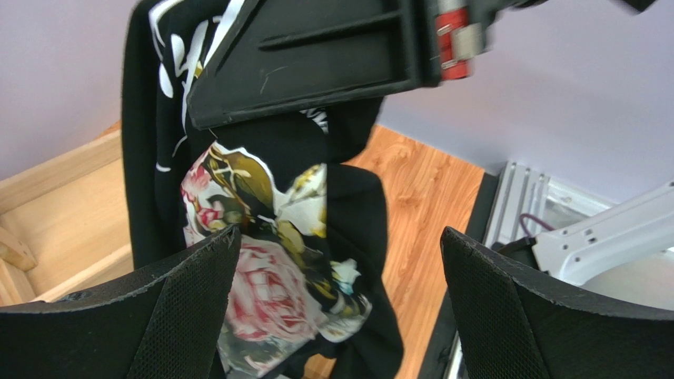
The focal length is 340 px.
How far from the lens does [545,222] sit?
63.8cm

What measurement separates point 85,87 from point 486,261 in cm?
73.8

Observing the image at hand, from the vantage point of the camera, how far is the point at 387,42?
0.115 metres

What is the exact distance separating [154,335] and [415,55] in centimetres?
10.8

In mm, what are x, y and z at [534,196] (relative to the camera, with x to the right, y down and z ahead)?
(386, 7, 679)

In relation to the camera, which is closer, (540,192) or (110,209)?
(110,209)

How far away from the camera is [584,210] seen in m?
0.671

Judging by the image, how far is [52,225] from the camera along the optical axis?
1.781 ft

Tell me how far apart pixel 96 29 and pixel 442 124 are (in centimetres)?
67.1

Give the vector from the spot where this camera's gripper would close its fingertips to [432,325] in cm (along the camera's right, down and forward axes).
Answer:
(13.9, 18.2, 36.8)

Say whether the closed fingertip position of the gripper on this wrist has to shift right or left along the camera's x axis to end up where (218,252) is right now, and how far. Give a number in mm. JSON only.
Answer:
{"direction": "left", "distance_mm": 45}

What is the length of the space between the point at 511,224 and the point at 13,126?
0.852 m

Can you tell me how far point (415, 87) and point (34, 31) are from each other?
652mm

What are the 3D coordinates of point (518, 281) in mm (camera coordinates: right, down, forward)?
(46, 23, 89)

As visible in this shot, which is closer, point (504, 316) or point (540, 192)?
point (504, 316)

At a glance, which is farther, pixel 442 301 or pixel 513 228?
pixel 513 228

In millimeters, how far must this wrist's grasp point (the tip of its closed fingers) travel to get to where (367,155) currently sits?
563

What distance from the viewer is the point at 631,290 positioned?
57.8 cm

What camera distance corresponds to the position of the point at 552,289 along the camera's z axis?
0.083 meters

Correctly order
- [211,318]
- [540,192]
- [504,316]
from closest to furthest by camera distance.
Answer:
[504,316]
[211,318]
[540,192]

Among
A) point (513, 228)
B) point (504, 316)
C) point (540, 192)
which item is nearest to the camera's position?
point (504, 316)

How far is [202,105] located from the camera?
12.4 centimetres

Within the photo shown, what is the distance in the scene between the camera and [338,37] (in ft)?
0.381

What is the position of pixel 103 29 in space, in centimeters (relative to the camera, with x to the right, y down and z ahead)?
(-41.6, -28.6, 59.0)

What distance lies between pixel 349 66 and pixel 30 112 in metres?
0.661

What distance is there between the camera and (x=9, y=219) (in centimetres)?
54.1

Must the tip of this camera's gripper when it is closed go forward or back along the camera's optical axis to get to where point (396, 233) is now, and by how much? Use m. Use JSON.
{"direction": "forward", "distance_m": 0.454}
